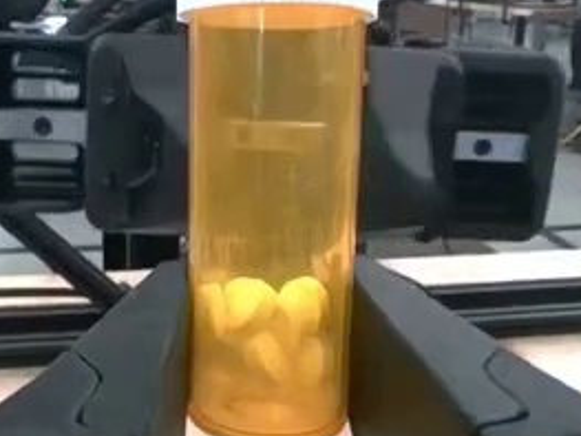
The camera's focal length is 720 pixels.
In this image, the depth of point x=210, y=3 is roughly eighty-three millimetres.
The distance from the camera to point x=32, y=328 is six hundred five millimetres.
Seen from the camera, point x=498, y=315 lies further off than point x=299, y=291 by about five hundred ninety-eight millimetres.
From where the picture was taken, point x=177, y=392 is about eighty-four millimetres away.
The camera is separated from point x=36, y=54 by two hundred nine millimetres.
Point x=551, y=406 has a depth from the camera of sixty-eight millimetres.
